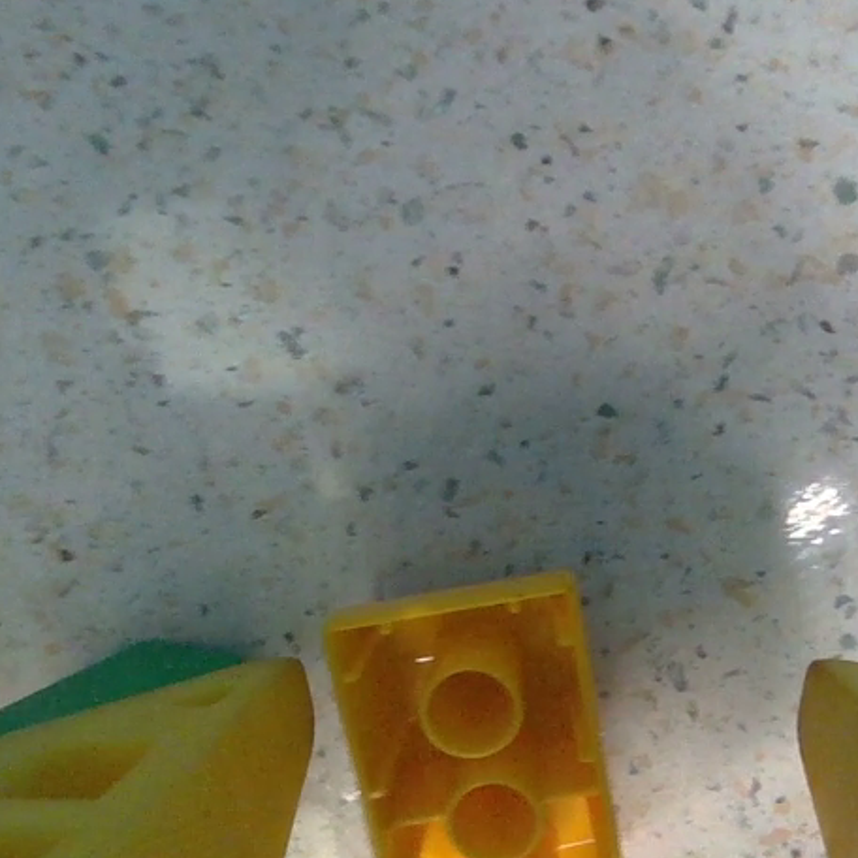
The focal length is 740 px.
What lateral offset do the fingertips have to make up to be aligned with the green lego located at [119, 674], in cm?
6.1 centimeters left.
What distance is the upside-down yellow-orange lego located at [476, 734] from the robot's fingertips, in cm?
1.1 centimeters.
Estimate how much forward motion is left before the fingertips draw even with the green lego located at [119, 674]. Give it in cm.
0.6 centimeters.
